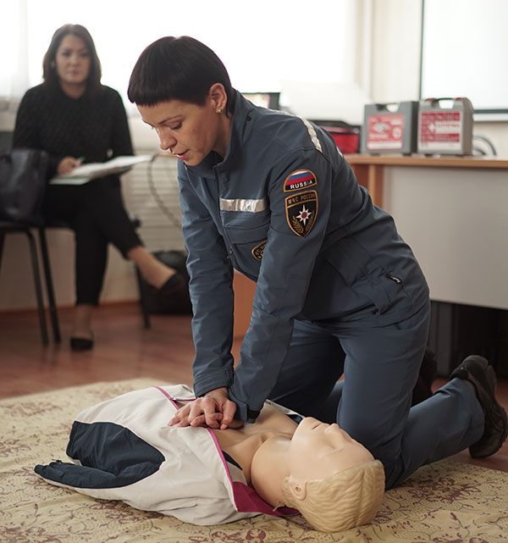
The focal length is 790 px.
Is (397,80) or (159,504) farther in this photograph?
(397,80)

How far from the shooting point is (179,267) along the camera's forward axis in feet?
12.1

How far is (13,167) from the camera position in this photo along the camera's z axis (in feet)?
9.70

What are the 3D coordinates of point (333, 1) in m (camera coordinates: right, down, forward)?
(0.45, -1.53, 4.46)

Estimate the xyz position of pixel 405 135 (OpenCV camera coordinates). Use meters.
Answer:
(0.50, -0.45, 2.59)

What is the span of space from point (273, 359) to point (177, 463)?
25 centimetres

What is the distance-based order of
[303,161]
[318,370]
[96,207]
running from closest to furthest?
1. [303,161]
2. [318,370]
3. [96,207]

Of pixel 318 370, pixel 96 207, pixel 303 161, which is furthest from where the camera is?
pixel 96 207

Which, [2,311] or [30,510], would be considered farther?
[2,311]

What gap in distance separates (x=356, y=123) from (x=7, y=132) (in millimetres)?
1466

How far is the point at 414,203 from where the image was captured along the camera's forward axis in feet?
8.38

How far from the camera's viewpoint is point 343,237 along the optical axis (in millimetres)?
1494

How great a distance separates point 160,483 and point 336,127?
1.88 m

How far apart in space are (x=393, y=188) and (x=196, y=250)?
3.91ft

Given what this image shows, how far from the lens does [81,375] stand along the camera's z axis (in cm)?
258

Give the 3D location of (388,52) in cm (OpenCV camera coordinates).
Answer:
(76, -125, 449)

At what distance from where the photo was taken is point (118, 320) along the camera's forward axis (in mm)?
3604

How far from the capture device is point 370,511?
1290mm

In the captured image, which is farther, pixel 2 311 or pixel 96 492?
pixel 2 311

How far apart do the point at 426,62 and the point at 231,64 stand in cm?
107

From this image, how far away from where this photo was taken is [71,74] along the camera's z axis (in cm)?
310

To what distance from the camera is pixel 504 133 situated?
157 inches

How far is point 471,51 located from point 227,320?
3.03 m
